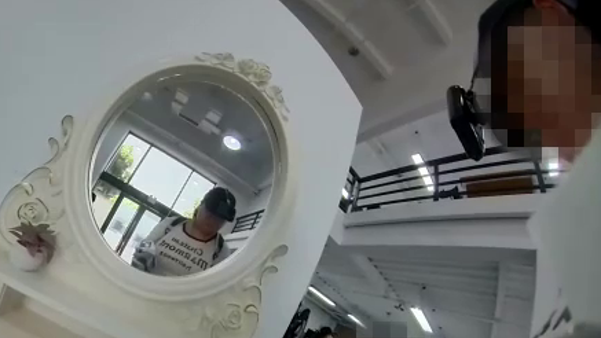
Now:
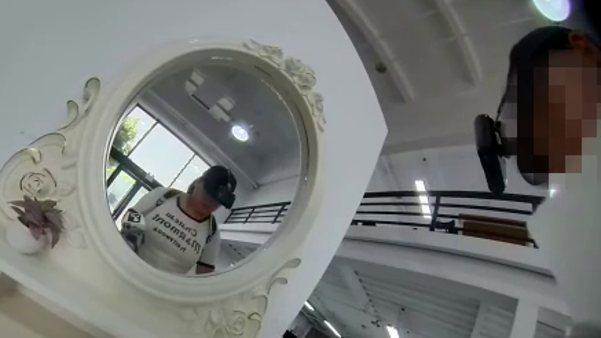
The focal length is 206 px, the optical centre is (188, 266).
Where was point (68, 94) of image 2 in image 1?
[49, 134]
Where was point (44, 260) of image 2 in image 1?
[44, 275]
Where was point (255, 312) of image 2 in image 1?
[250, 304]
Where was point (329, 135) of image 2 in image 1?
[296, 122]
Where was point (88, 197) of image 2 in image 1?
[76, 216]
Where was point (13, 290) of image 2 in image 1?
[19, 305]
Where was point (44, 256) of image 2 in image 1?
[43, 272]
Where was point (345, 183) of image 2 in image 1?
[327, 167]
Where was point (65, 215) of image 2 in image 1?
[58, 235]
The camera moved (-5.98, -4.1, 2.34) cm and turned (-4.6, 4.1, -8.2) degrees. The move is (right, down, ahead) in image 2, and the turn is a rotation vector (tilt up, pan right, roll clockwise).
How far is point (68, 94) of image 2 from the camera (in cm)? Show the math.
Same point in image 1: (49, 134)
Lens distortion: too large to triangulate
Depth by eye ~ 28.6 cm
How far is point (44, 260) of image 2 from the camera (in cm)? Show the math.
Same point in image 1: (44, 275)
Lens distortion: too large to triangulate
Depth by eye ~ 33.5 cm
